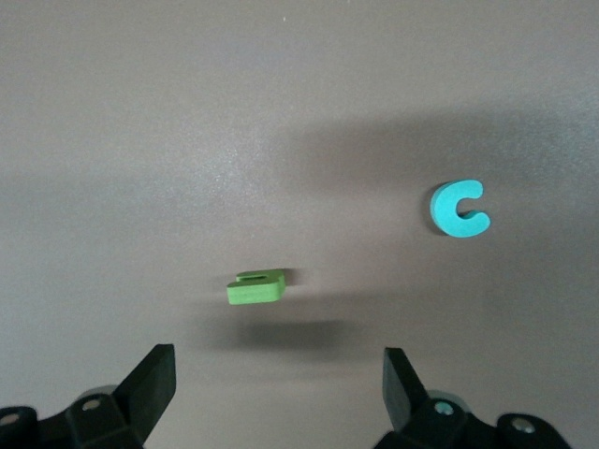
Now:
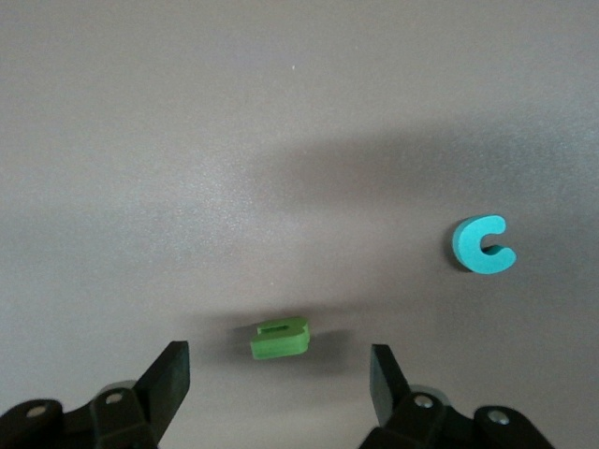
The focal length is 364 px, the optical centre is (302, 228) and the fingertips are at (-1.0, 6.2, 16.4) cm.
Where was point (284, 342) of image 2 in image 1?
[259, 290]
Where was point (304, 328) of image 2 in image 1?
[279, 279]
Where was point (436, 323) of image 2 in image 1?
[409, 283]
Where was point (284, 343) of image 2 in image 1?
[259, 291]
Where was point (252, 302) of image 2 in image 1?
[238, 265]
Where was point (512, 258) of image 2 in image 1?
[486, 223]
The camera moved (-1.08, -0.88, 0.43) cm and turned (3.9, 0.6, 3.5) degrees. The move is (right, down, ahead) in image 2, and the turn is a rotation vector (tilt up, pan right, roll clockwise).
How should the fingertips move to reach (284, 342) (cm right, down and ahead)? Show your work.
Match in image 1: (259, 290)
Lens distortion: small
With the camera's turn undone = (259, 290) rotated by (-3.9, -0.6, -3.5) degrees = (259, 319)
Shift in x = 259 - 284 = -25 px
Pixels from centre = 259 - 302 = -43 px
Depth = (focal length * move right - pixels from centre * move ahead) / shift = (364 * (-1.08) - (-43) * 0.43) / (-25) = (-393.12 - (-18.49)) / (-25) = -374.63 / (-25) = 15.0 cm
Right of the camera = (x - centre x) * depth / focal length = (284 - 302) * 15.0 / 364 = -0.7 cm
Down from the camera = (y - centre y) * depth / focal length = (342 - 228) * 15.0 / 364 = 4.7 cm
Offset = (right, down, depth) - fingertips = (-0.7, 4.7, 15.0) - (-1.0, 6.2, 16.4) = (0.3, -1.5, -1.4) cm
Between the fingers? maybe
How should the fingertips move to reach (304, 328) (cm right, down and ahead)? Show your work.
Match in image 1: (279, 279)
Lens distortion: small
With the camera's turn undone = (279, 279) rotated by (-3.9, -0.6, -3.5) degrees = (279, 306)
Shift in x = 279 - 304 = -25 px
Pixels from centre = 279 - 302 = -23 px
Depth = (focal length * move right - pixels from centre * move ahead) / shift = (364 * (-1.08) - (-23) * 0.43) / (-25) = (-393.12 - (-9.89)) / (-25) = -383.23 / (-25) = 15.3 cm
Right of the camera = (x - centre x) * depth / focal length = (304 - 302) * 15.3 / 364 = 0.1 cm
Down from the camera = (y - centre y) * depth / focal length = (328 - 228) * 15.3 / 364 = 4.2 cm
Offset = (right, down, depth) - fingertips = (0.1, 4.2, 15.3) - (-1.0, 6.2, 16.4) = (1.1, -2.0, -1.1) cm
Between the fingers? no
